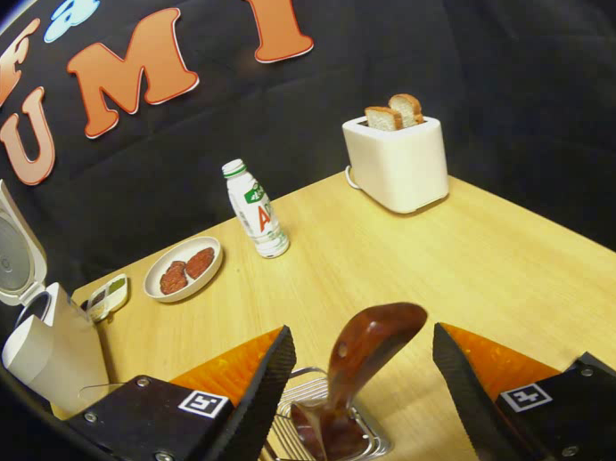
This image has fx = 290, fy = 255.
From the lens, the white toaster at (398, 159) is about 396 mm away.
The straight-line distance between the white toaster at (398, 159) and the wooden table at (479, 262) is 206 mm.
By my estimate, the plate at (183, 279) is 531 mm from the camera.
The depth of the wooden table at (479, 262) is 316 mm.
Seen from the camera, the small bottle at (257, 208) lies at a depth of 459 mm.
